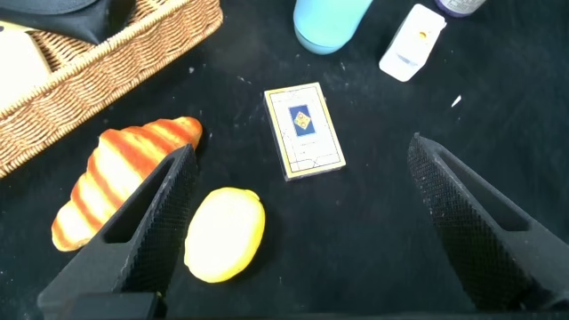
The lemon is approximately 5.5 cm in width.
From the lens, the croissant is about 23.7 cm away.
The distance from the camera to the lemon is 22.0 cm.
